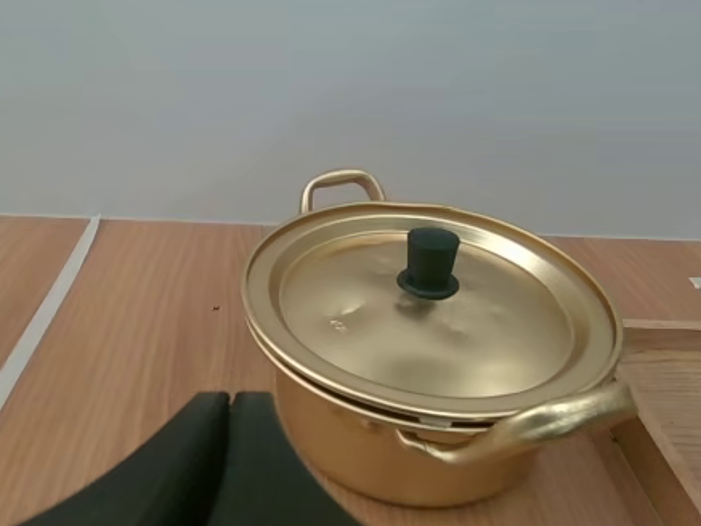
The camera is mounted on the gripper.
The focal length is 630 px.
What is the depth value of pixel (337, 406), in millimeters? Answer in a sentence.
Relative to the camera, pixel (337, 406) sits at a depth of 235 millimeters.
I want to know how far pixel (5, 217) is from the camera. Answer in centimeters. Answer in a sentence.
Seen from the camera, pixel (5, 217) lies at a depth of 47.3 centimeters.
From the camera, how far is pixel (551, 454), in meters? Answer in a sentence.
The z-distance from the camera to pixel (551, 454) is 0.314 meters.
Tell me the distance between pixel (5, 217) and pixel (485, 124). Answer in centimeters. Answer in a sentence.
The 3D distance between pixel (5, 217) and pixel (485, 124) comes to 37.7 centimeters.
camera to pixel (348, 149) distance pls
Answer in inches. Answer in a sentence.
Looking through the camera, pixel (348, 149) is about 18.5 inches away.
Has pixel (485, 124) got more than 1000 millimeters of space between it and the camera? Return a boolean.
false
